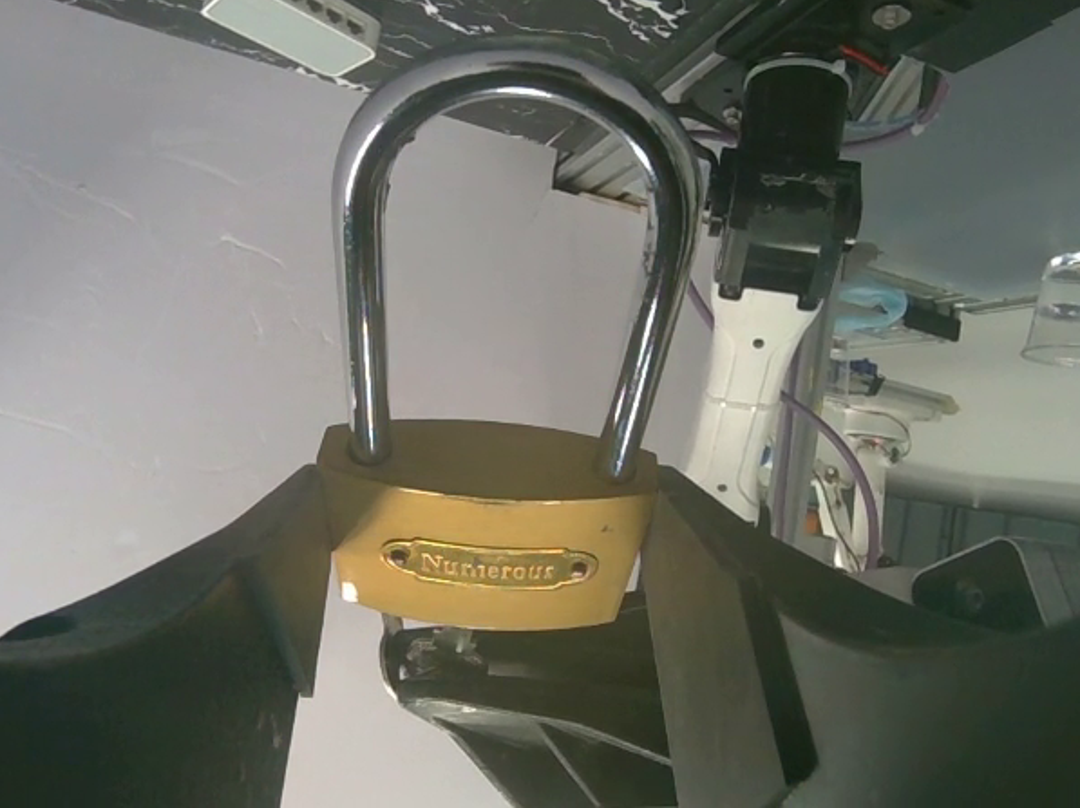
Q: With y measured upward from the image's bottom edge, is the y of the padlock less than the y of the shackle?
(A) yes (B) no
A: (A)
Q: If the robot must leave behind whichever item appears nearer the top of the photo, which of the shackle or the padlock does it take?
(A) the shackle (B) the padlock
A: (B)
